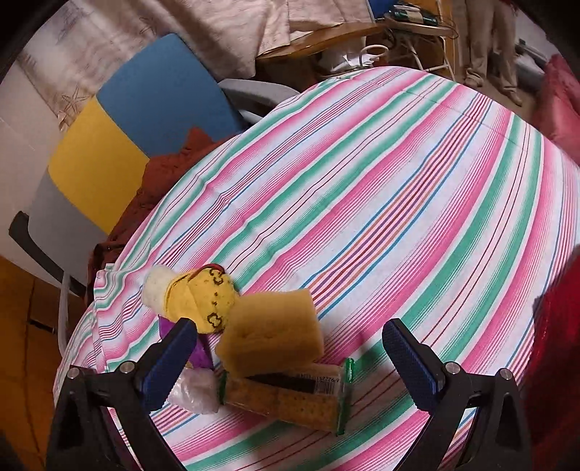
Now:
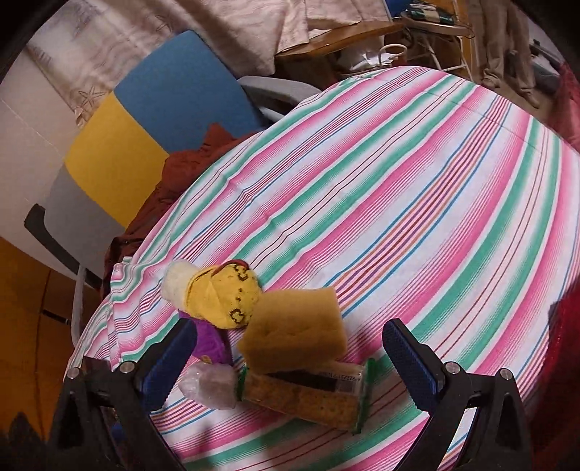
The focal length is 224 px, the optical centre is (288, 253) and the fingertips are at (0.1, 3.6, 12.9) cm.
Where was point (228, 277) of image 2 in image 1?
[204, 282]
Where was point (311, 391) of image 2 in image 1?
[290, 393]
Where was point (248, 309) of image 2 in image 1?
[225, 313]
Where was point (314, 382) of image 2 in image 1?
[293, 384]
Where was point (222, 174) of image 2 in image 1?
[200, 178]
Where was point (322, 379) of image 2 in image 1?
[300, 381]
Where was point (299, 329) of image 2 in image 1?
[276, 332]
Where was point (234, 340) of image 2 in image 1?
[213, 345]
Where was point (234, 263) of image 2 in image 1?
[209, 267]
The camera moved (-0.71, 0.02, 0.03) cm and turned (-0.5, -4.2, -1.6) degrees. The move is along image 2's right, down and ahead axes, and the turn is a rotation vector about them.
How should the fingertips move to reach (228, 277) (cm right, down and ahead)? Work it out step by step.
In image 1: (204, 282)
Lens distortion: small
Corrected for the turn = (204, 282) rotated by (0.5, 4.2, 1.6) degrees = (222, 277)
Disparity in x = 222 − 228 = -6 px, too small to triangulate
Estimated depth ≈ 17.0 cm
Right of the camera ≈ -4.7 cm
Down from the camera ≈ 1.9 cm
From the fingertips = (right, down, depth) − fingertips = (-4.7, 1.9, 17.0) − (0.1, 3.6, 12.9) = (-4.8, -1.7, 4.1) cm
Between the fingers? no
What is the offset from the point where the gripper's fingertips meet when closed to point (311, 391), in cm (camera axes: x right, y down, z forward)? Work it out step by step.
In image 1: (290, 393)
Lens distortion: too large to triangulate
Estimated depth ≈ 13.5 cm
Right of the camera ≈ 1.6 cm
Down from the camera ≈ 9.7 cm
From the fingertips = (right, down, depth) − fingertips = (1.6, 9.7, 13.5) − (0.1, 3.6, 12.9) = (1.5, 6.1, 0.6) cm
Between the fingers? no
